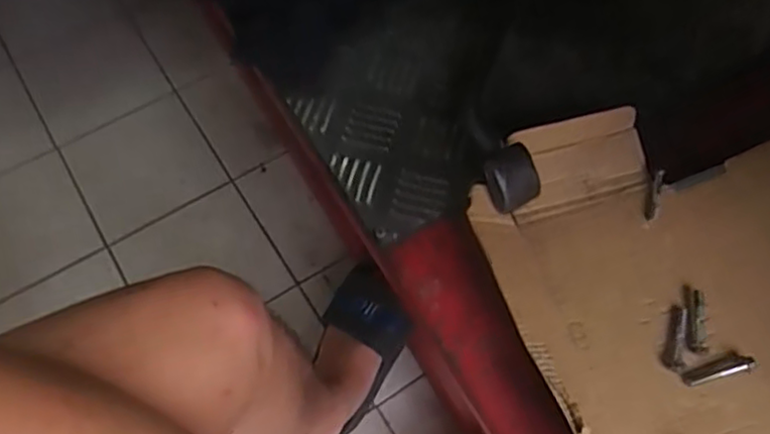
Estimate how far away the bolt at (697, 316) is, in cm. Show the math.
Endpoints: (693, 288), (698, 353)
Real span ~ 4.0 cm
Span in the image = sqrt((698 - 693)**2 + (353 - 288)**2) = 65 px
Focal length ~ 670 px
Distance = focal length * real span / span in the image = 670 * 4.0 / 65 = 41.2 cm
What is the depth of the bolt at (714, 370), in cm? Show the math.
Endpoints: (682, 379), (754, 359)
Real span ~ 4.5 cm
Span in the image = sqrt((754 - 682)**2 + (379 - 359)**2) = 75 px
Distance = focal length * real span / span in the image = 670 * 4.5 / 75 = 40.2 cm
